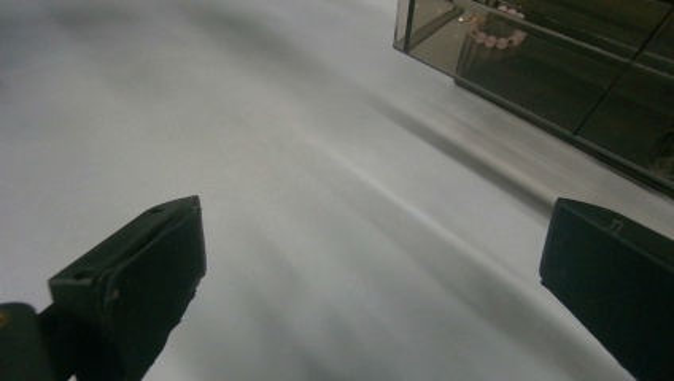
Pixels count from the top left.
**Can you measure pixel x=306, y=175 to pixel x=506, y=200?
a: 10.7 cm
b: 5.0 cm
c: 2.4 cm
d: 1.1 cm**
a

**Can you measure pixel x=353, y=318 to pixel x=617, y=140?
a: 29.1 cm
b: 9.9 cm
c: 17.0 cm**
c

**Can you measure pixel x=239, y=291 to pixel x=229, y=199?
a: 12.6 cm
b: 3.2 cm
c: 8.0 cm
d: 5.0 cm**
d

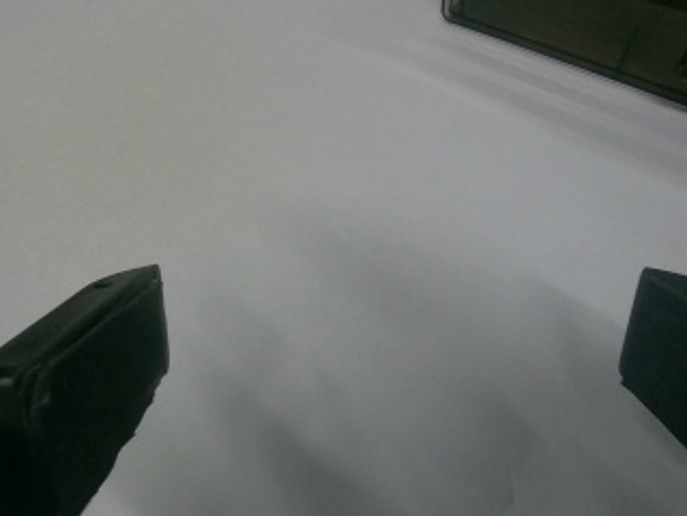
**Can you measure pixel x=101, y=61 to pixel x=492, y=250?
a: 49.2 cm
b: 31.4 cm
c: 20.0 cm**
c

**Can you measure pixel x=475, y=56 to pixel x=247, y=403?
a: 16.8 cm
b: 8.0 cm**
a

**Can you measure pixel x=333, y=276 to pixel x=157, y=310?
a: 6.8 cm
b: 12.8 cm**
a

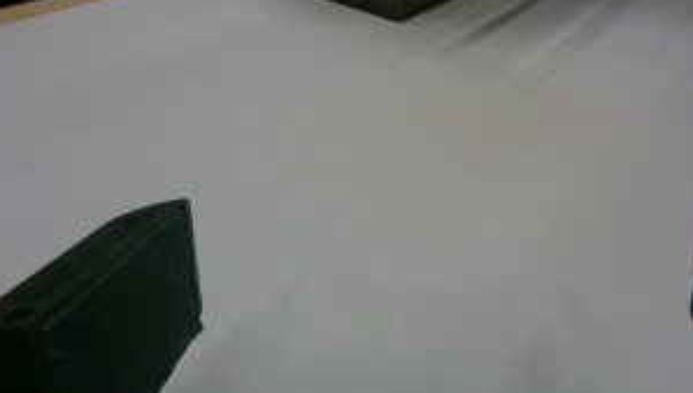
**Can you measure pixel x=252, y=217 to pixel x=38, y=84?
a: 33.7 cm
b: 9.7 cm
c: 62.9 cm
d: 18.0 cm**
d

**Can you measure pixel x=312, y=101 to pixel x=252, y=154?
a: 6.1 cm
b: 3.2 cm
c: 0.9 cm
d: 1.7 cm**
a

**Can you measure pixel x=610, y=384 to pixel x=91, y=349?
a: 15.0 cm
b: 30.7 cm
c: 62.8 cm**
a

